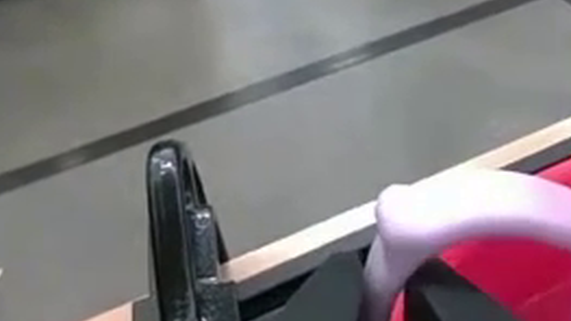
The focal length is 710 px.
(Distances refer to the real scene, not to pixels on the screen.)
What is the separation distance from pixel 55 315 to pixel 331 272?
138.3 centimetres

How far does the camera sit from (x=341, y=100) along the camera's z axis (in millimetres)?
1697

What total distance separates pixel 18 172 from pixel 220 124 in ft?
1.623

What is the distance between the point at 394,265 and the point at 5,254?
5.139ft

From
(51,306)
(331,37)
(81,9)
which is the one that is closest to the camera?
(51,306)

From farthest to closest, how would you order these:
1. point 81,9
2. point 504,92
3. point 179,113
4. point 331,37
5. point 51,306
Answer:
point 81,9 > point 331,37 > point 179,113 > point 504,92 > point 51,306

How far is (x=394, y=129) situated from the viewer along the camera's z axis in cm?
158.6

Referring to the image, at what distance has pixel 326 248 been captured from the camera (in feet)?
0.632

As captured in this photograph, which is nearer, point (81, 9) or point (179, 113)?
point (179, 113)

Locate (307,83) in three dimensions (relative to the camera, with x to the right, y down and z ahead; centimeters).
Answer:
(5.8, -19.3, 177.6)

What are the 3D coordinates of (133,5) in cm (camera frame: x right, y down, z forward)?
(-47.2, -48.6, 224.2)

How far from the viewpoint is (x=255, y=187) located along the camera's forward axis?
152.1 centimetres

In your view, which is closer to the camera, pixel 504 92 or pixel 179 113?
pixel 504 92

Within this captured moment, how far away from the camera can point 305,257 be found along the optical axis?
0.628 feet

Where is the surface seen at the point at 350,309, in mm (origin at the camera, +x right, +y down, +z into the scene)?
(8, 18, 85)

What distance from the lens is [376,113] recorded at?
5.372ft

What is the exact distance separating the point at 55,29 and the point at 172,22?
1.261 ft

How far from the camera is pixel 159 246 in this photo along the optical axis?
16.9 centimetres

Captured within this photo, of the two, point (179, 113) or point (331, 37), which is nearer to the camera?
point (179, 113)

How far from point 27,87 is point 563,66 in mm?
1415

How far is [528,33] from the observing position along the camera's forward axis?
178.3cm

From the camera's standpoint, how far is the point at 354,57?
1.826 metres

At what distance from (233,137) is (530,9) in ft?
2.891
